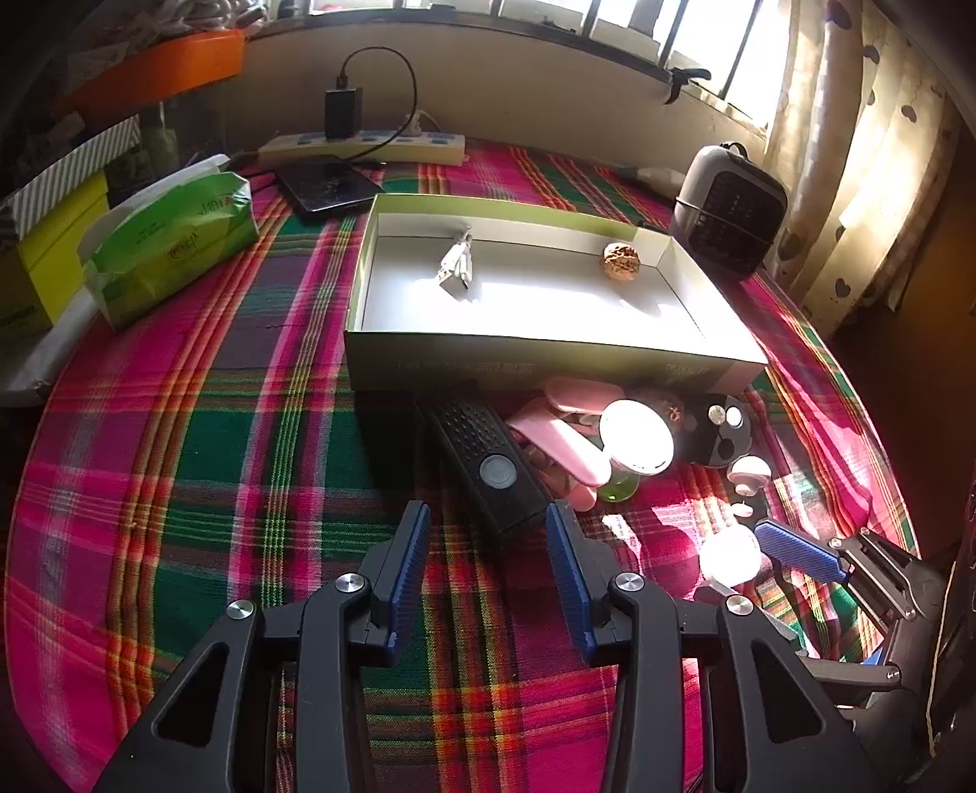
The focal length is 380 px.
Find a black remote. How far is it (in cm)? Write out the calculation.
Location: (488, 463)
Endpoints: (456, 476), (515, 444)
Size in the image = sqrt((515 - 456)^2 + (476 - 444)^2) = 67 px
Actual size ≈ 2.5 cm
Distance from the camera = focal length * actual size / size in the image = 380 * 2.5 / 67 = 14.2 cm
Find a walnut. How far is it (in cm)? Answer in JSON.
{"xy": [620, 260], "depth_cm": 24.4}
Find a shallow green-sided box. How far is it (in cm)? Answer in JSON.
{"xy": [548, 366], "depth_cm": 16.5}
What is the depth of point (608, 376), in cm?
17.5
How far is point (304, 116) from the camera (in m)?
0.37
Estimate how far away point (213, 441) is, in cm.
13.6
